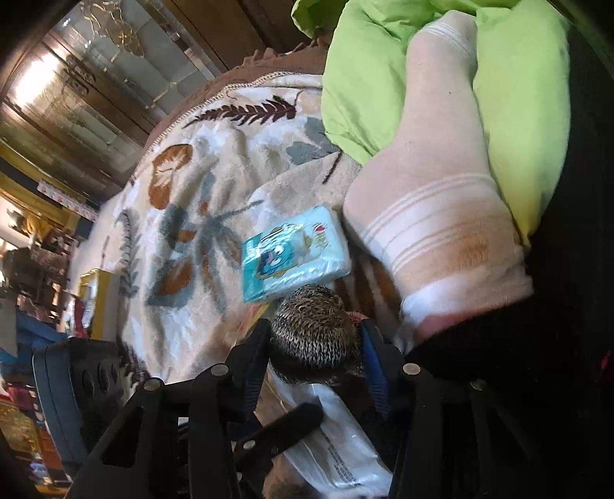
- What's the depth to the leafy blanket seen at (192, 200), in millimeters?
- about 230 millimeters
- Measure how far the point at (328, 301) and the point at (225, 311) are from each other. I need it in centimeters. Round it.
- about 11 centimeters
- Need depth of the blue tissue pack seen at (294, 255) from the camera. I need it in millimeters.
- about 153 millimeters
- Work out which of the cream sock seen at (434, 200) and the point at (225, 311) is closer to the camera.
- the cream sock seen at (434, 200)
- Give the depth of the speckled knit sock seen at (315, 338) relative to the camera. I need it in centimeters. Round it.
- about 10 centimeters
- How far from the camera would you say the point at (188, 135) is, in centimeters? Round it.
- about 29 centimeters
